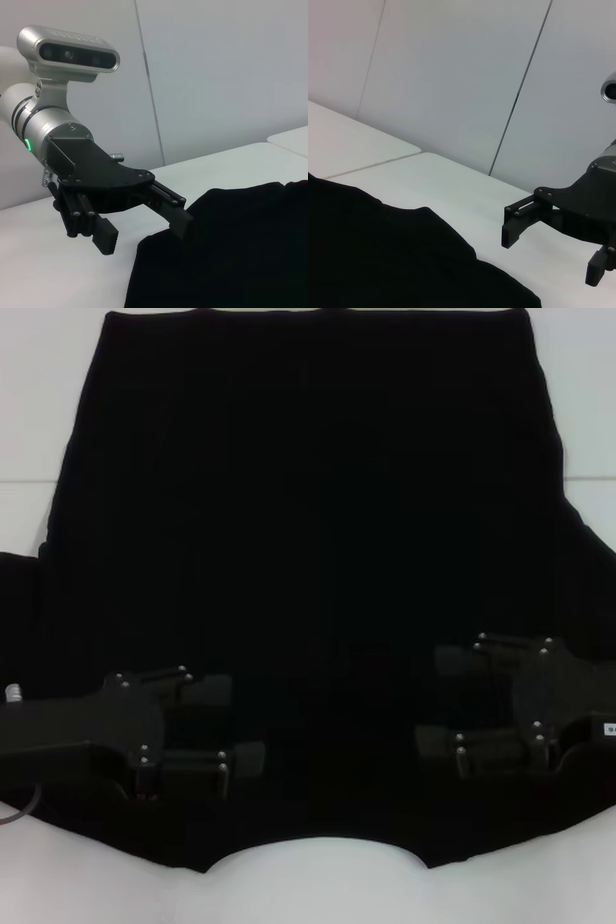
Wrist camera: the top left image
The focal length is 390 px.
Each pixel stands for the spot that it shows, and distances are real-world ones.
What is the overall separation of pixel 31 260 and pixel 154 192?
271 mm

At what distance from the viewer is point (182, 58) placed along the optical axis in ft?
2.615

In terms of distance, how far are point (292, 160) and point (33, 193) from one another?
0.507 metres

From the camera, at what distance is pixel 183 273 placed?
17.22 inches

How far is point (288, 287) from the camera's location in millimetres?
386

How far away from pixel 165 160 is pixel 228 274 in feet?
1.526

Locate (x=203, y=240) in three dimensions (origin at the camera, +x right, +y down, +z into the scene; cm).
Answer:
(6.2, 11.0, 49.0)

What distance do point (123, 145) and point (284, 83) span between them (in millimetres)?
382

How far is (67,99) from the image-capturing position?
776mm

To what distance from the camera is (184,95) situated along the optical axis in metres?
0.823

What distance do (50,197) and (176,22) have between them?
418mm

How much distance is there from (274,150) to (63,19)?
18.64 inches

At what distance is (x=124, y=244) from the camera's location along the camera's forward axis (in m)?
0.534

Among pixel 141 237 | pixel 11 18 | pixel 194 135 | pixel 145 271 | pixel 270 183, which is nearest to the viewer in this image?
pixel 145 271

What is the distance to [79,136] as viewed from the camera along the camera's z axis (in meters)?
0.407

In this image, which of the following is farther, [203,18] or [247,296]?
[203,18]

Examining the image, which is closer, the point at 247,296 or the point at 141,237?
the point at 247,296

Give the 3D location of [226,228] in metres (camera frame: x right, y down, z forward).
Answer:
(0.095, 0.097, 0.508)

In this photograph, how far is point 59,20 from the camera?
0.728 m

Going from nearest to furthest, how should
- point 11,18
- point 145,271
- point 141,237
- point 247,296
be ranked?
point 247,296, point 145,271, point 141,237, point 11,18

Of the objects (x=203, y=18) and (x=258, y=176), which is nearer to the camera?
(x=258, y=176)

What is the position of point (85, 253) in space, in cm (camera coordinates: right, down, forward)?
(-9.2, 13.5, 52.8)

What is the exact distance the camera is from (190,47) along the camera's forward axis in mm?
793
